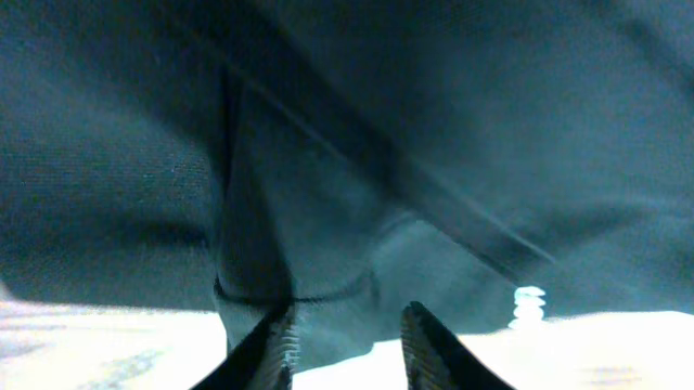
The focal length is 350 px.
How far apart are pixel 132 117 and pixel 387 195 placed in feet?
0.268

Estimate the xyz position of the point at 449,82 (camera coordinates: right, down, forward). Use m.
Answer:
(0.031, -0.035, 0.108)

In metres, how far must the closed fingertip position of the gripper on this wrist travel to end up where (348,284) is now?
0.045

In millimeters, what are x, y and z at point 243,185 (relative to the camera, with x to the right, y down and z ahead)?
(-33, -3, 110)

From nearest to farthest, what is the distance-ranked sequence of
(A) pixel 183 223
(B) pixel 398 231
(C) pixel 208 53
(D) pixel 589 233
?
(C) pixel 208 53, (A) pixel 183 223, (B) pixel 398 231, (D) pixel 589 233

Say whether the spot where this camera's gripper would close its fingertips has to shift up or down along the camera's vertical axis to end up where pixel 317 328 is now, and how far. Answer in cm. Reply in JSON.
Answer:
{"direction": "down", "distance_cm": 2.3}

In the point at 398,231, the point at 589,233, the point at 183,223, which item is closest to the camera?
the point at 183,223

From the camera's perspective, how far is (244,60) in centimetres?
9.4

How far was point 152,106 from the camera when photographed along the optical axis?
94mm

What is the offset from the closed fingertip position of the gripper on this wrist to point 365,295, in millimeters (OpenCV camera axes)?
(8, 8, 53)

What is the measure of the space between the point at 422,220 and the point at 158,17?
0.343 ft

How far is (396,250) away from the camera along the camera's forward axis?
14.0 centimetres

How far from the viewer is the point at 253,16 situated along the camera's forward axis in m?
0.090

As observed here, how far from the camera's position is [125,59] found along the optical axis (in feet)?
0.285

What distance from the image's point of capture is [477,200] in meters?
0.137

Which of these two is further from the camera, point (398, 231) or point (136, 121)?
point (398, 231)

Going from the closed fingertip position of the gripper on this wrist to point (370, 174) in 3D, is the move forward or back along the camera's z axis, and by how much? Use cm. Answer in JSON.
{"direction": "forward", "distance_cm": 2.4}

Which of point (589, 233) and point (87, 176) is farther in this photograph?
point (589, 233)

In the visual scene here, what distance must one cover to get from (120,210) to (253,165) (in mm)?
44

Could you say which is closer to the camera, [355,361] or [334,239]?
[334,239]

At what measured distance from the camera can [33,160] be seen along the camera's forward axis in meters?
0.097

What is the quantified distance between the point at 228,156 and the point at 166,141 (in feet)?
0.057

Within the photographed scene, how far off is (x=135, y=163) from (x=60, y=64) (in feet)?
0.096

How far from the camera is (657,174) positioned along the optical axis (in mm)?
142

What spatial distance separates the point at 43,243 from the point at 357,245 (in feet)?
0.334

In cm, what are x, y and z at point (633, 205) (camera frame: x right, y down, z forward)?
(12.2, 0.4, 15.0)

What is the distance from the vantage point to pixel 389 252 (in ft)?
0.459
